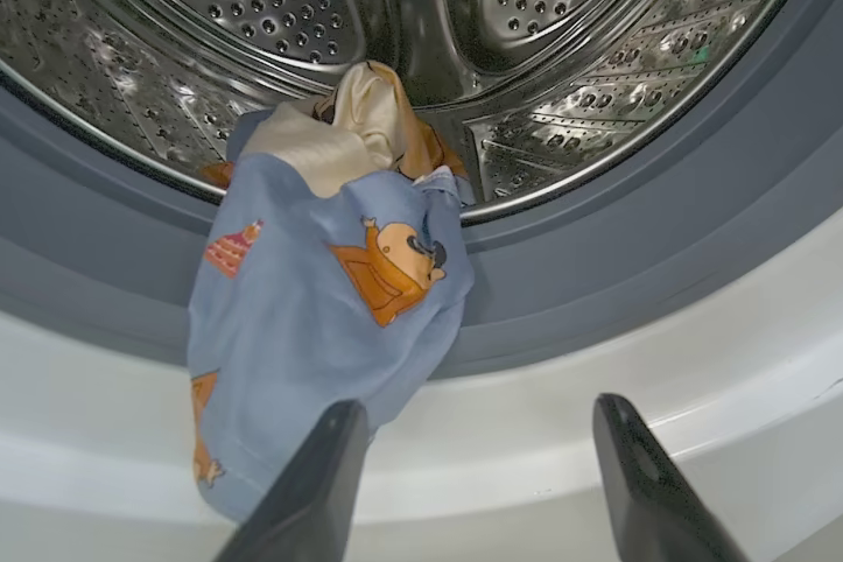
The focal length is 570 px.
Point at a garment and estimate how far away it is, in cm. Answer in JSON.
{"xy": [334, 275], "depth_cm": 17.9}
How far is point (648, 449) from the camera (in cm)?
8.5
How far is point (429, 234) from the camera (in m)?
0.207
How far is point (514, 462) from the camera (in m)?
0.255
